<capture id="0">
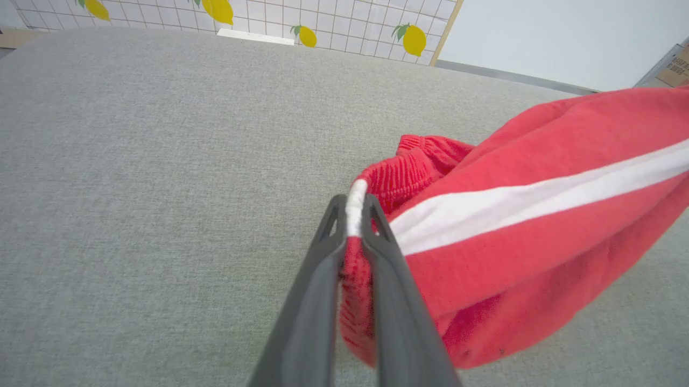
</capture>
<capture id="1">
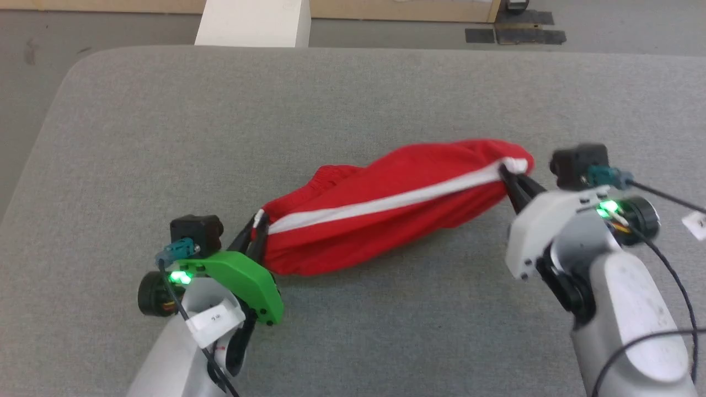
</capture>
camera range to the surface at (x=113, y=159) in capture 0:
0.202m.
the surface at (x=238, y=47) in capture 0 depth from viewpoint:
0.336m.
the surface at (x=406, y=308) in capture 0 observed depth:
0.064m.
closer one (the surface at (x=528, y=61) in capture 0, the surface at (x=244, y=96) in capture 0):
The surface at (x=244, y=96) in capture 0.
